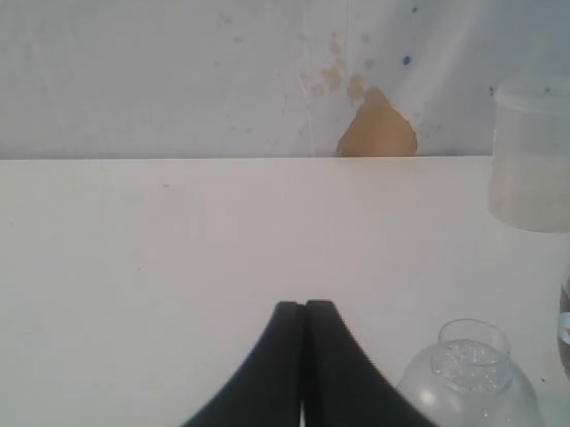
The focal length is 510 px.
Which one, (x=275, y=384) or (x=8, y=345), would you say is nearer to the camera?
(x=275, y=384)

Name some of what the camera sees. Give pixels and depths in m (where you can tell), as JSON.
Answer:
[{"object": "clear domed cap", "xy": [474, 401]}, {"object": "frosted plastic cup", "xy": [539, 149], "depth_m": 0.476}]

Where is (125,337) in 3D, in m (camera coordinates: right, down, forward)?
(-0.126, 0.098, 0.411)

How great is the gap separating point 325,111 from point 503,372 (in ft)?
1.516

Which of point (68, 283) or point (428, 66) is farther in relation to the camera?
point (428, 66)

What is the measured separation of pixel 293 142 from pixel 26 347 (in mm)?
420

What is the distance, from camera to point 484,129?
67.2 centimetres

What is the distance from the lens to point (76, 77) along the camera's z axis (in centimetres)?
68.8

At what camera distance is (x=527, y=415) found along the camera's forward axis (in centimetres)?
28.4

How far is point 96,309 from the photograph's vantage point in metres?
0.444

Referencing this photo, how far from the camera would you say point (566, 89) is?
0.483 m

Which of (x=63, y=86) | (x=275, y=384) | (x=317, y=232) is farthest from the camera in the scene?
(x=63, y=86)

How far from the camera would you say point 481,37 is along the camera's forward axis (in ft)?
1.996

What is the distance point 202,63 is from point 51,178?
10.12 inches

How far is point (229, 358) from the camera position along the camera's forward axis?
38.4cm

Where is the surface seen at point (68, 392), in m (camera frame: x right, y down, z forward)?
(-0.151, 0.125, 0.367)

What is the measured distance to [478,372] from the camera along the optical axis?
11.08 inches

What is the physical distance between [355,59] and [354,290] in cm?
32.7
